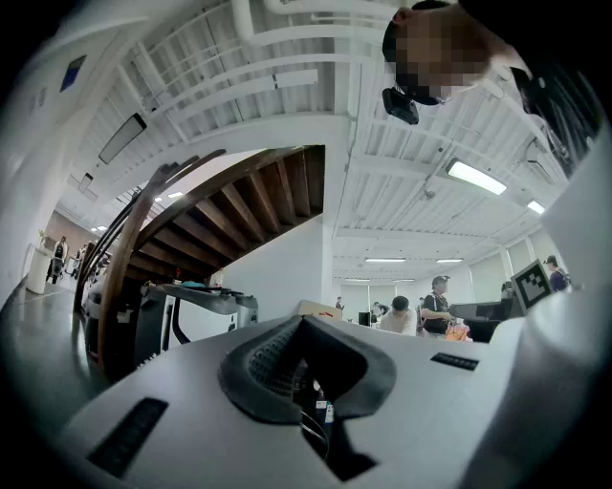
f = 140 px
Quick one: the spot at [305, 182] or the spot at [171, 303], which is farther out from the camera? The spot at [305, 182].
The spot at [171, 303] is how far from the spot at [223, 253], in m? 1.23 metres.
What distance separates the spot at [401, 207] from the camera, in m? 2.10 metres.
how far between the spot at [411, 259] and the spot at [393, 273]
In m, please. 0.79 metres.
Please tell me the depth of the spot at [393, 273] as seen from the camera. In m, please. 4.26 metres.
